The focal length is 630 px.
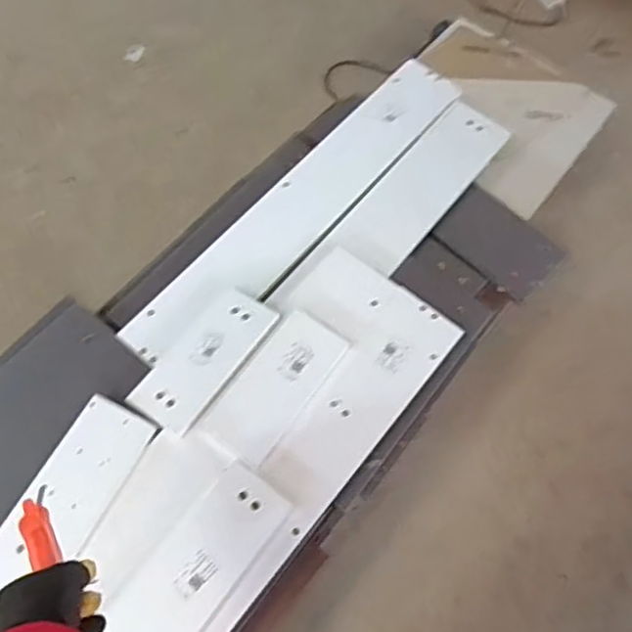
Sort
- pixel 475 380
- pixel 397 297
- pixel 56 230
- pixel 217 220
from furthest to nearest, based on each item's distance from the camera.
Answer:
1. pixel 56 230
2. pixel 475 380
3. pixel 217 220
4. pixel 397 297

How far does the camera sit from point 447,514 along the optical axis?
1237mm

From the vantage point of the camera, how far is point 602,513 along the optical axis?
4.168ft

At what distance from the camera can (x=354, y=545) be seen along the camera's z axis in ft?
3.976

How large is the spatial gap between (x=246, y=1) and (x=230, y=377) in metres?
1.496

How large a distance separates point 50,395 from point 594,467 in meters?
1.056

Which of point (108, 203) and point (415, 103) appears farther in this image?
point (108, 203)

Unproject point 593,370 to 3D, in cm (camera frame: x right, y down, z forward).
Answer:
(60.0, 11.7, 136.3)

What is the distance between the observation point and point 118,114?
5.489ft

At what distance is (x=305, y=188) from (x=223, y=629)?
2.346 feet

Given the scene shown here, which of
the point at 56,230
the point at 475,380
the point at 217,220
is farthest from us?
the point at 56,230

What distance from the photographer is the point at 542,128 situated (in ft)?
4.377

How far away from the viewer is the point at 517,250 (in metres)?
1.125

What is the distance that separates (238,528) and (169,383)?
0.762 feet

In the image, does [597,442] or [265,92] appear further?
[265,92]

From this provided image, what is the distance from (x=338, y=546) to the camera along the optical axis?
3.972 ft

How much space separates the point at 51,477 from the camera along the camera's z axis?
85.0 cm

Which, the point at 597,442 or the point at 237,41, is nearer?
the point at 597,442

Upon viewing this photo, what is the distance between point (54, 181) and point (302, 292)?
0.864 meters

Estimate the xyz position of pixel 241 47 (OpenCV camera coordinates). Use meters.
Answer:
(-0.222, -0.795, 1.867)

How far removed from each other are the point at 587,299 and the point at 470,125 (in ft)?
1.608

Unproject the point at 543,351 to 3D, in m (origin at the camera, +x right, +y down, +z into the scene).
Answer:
(0.489, 0.077, 1.356)

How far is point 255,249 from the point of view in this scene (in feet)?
3.458
